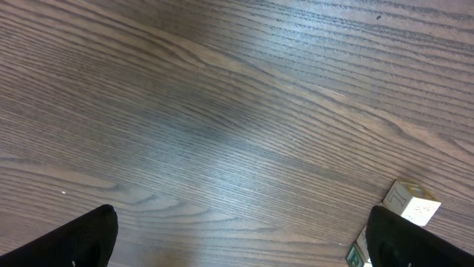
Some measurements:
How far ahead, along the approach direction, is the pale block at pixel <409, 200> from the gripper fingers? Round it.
11 cm
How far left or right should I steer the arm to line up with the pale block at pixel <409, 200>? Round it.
right 16 cm
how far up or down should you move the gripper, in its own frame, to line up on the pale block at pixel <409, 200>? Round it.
down 9 cm
